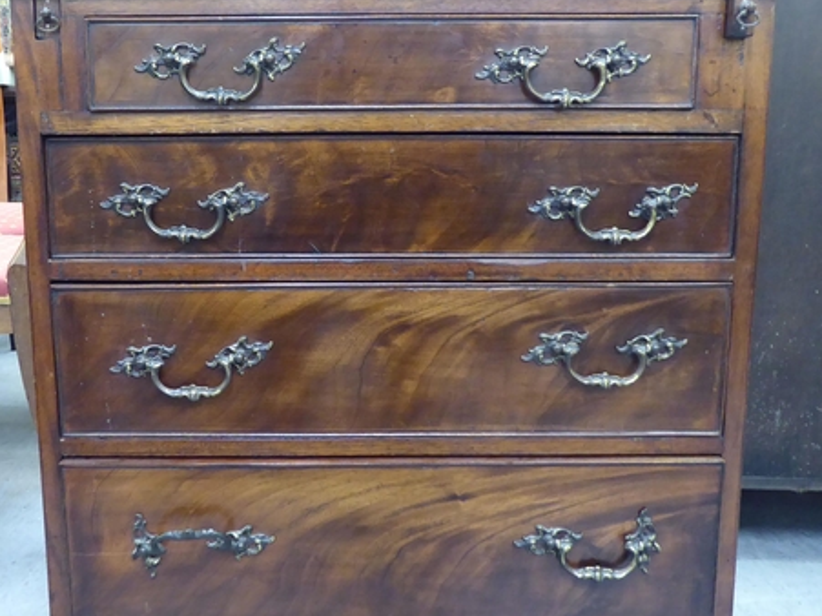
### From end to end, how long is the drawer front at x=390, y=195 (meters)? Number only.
0.60

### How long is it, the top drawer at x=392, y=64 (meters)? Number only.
0.52

